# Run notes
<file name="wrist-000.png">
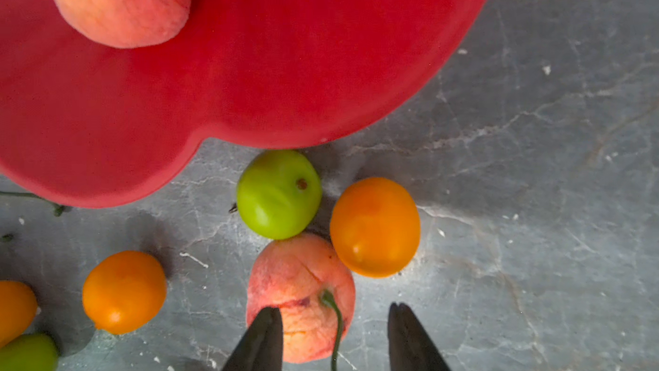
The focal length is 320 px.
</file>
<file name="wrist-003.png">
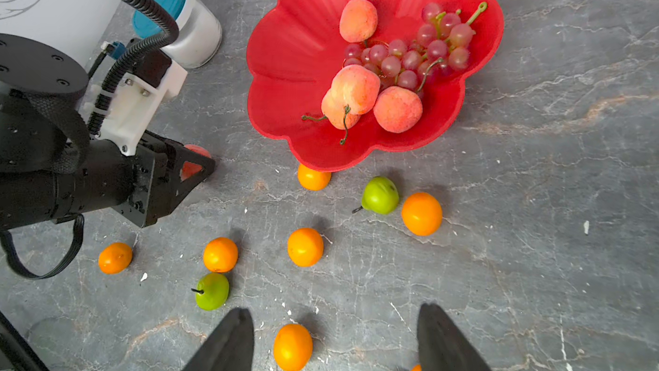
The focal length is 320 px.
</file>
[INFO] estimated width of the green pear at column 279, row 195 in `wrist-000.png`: 1 inch
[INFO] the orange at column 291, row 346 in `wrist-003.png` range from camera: 10 inches
